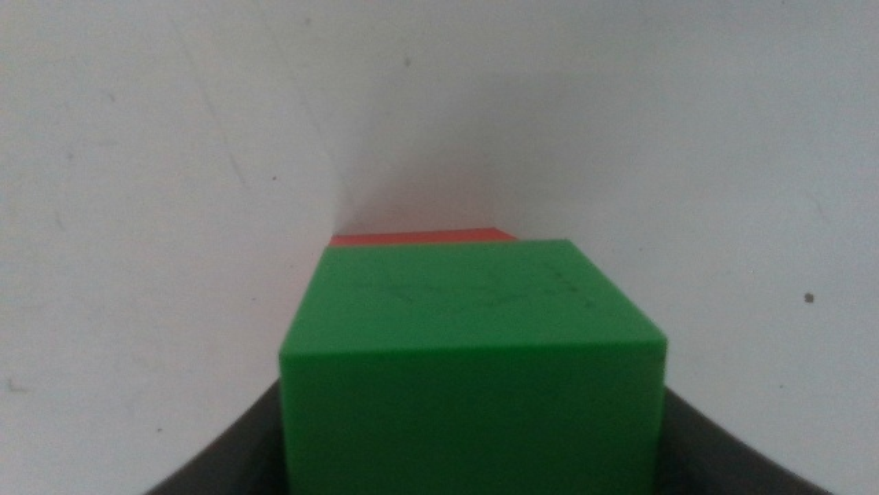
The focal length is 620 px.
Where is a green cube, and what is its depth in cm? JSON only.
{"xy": [473, 365], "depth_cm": 9.2}
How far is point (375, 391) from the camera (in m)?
0.091
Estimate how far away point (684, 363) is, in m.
0.198
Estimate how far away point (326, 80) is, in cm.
17.6
